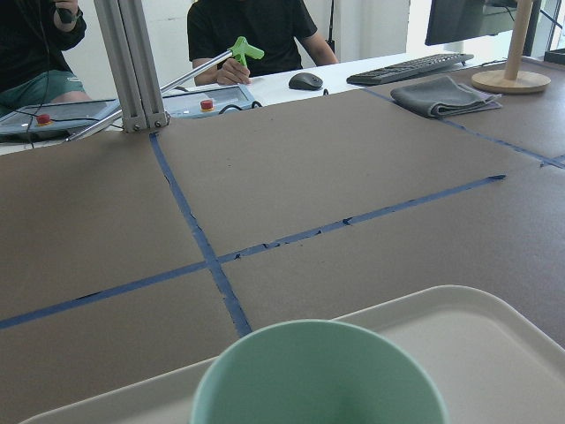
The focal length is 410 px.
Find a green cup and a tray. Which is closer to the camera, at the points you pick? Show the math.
Green cup: at (306, 371), depth ≈ 18.3 cm
Tray: at (497, 370), depth ≈ 23.3 cm
Compare the depths: 18.3 < 23.3
Closer to the camera: green cup
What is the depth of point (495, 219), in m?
0.372
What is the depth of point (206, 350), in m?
0.262
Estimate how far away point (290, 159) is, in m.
0.517
